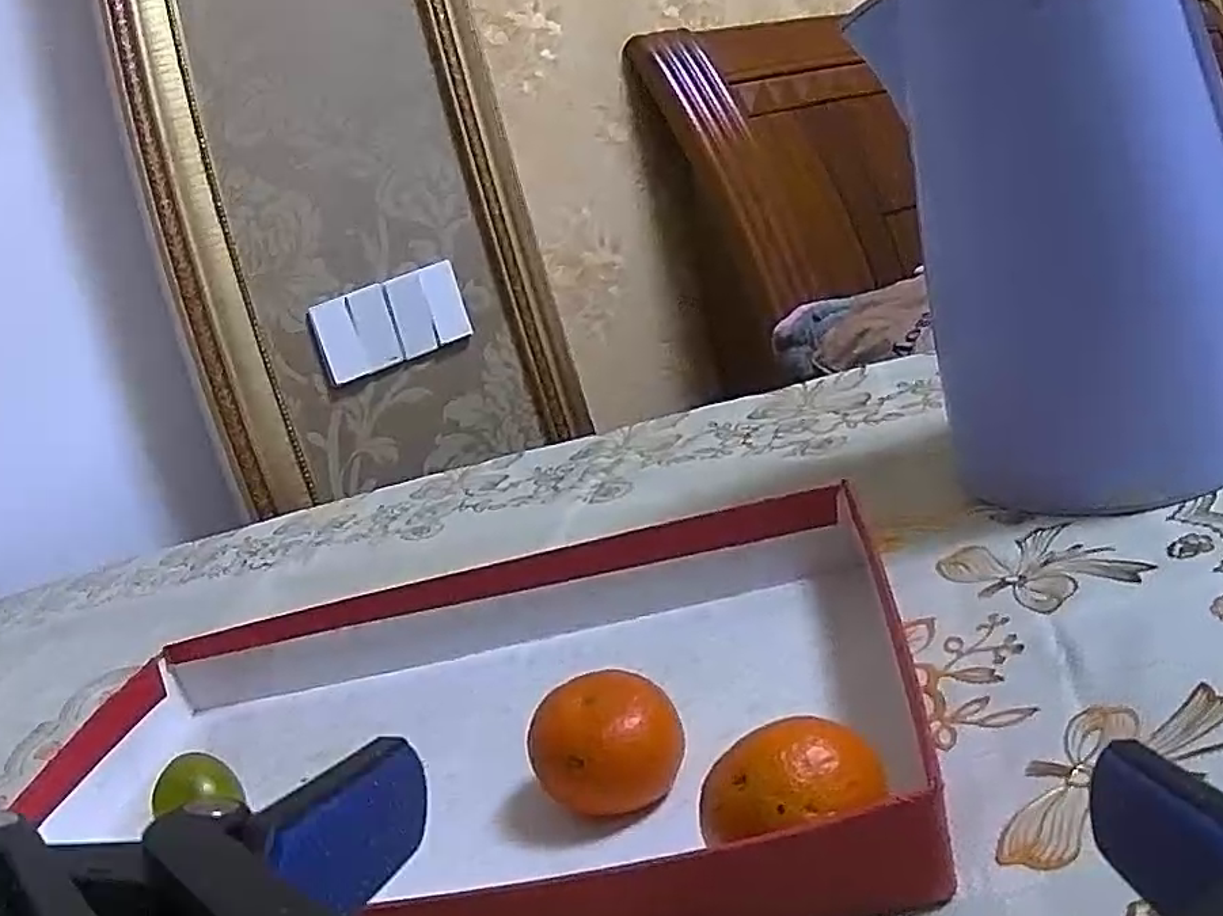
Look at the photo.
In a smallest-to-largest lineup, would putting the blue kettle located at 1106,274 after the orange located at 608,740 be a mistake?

no

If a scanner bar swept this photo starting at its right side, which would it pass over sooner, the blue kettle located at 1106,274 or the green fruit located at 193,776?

the blue kettle

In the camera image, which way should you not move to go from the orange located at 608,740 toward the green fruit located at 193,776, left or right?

right

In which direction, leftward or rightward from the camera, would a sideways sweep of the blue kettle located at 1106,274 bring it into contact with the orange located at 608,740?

leftward

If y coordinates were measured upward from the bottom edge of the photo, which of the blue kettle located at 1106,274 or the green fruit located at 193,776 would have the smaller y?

the green fruit

